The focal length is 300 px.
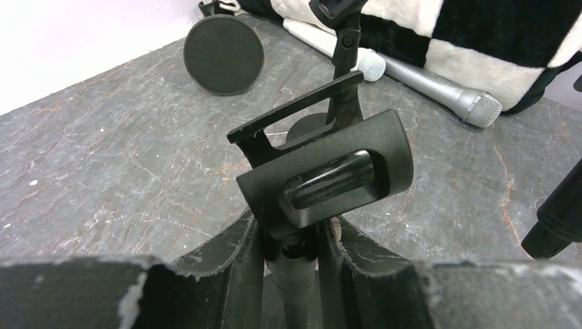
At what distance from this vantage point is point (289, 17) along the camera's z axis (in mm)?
565

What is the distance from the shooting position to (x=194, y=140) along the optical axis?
0.395 metres

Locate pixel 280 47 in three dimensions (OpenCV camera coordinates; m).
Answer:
(-0.029, -0.222, 0.557)

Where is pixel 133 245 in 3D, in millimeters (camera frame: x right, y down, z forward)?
(-165, 82, 300)

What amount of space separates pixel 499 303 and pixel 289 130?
0.374m

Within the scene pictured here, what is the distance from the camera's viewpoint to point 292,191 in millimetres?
103

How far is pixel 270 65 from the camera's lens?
517 mm

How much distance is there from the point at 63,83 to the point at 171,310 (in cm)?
55.8

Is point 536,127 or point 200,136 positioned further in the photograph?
point 536,127

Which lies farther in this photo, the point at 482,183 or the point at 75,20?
the point at 75,20

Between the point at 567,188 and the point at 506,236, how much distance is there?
16.8cm

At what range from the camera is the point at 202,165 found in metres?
0.369

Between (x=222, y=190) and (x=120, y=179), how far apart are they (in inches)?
4.80

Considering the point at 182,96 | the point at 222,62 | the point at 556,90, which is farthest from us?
the point at 556,90

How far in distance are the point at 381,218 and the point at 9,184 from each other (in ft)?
1.403

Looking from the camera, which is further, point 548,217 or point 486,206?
point 486,206

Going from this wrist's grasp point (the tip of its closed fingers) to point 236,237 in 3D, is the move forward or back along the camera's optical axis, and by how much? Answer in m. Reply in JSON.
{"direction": "back", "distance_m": 0.057}

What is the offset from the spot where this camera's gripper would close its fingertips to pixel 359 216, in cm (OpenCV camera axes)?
(7.5, 4.0, 18.8)

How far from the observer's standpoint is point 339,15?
0.830 ft

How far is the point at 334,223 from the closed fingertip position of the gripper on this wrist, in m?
0.048

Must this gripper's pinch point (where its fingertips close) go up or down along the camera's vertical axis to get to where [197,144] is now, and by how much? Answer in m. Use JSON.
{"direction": "up", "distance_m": 0.047}

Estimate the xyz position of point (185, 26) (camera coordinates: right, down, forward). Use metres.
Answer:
(-0.216, -0.273, 0.578)

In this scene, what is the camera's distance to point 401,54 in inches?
18.72

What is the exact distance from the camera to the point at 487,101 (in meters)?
0.415

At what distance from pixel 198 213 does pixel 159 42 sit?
15.07 inches

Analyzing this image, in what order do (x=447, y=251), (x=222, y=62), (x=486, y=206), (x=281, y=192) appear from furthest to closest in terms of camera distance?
(x=222, y=62), (x=486, y=206), (x=447, y=251), (x=281, y=192)

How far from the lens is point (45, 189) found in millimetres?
336
